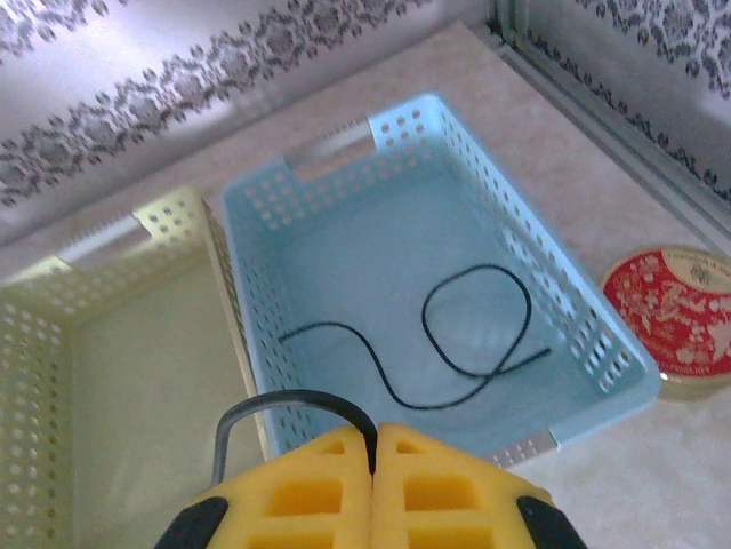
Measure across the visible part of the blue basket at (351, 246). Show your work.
Real span: about 20.8 cm
Edge pixels: (254, 376), (556, 239)
Apparent span = sqrt((556 - 254)^2 + (376 - 239)^2) = 332 px
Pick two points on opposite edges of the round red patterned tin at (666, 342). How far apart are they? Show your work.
Real span: about 9.7 cm
Edge pixels: (666, 248), (666, 396)
Apparent span = 396 - 248 = 148 px
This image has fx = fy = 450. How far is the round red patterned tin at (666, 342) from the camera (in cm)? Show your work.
Depth = focal length * real span / apparent span = 450 * 9.7 / 148 = 29.5 cm
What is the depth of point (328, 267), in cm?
41.4
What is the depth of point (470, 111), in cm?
47.6
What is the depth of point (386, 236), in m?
0.414
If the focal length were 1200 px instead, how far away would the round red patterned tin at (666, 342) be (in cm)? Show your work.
Depth = focal length * real span / apparent span = 1200 * 9.7 / 148 = 78.6 cm
